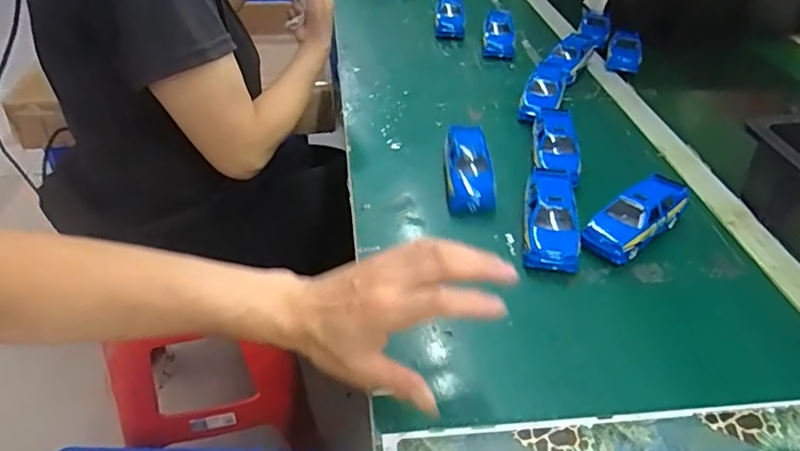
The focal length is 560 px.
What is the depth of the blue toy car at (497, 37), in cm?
96.4
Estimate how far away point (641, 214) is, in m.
0.559
